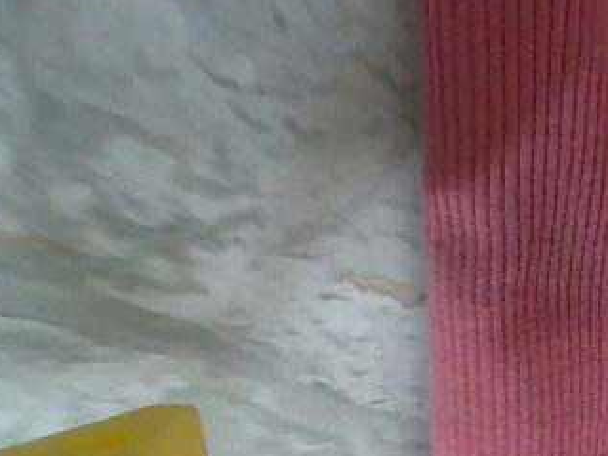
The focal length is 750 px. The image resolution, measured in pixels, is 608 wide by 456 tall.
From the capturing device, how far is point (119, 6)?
8.3cm

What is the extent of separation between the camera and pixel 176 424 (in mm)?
91

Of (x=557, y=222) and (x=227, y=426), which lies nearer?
(x=557, y=222)

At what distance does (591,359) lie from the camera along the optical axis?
10.9 cm

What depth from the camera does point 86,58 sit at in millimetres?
86

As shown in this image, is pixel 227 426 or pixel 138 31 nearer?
pixel 138 31

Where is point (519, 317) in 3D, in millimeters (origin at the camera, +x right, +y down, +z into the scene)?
(30, 12, 102)

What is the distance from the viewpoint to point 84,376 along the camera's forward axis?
113 millimetres

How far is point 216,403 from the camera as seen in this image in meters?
0.118

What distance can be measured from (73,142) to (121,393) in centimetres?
4.1

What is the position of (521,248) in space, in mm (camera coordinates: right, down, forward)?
(29, 3, 97)

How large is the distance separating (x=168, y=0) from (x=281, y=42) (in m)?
0.013

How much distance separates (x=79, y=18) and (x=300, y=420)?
0.227ft

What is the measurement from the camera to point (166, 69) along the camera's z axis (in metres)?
0.088

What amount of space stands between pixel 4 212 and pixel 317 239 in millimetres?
38

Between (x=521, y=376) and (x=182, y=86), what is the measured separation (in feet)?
0.204

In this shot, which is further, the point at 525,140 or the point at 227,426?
the point at 227,426

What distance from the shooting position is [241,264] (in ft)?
0.340

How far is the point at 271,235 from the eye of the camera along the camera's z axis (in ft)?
0.333

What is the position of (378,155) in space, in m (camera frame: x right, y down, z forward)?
(0.010, -0.009, 0.096)
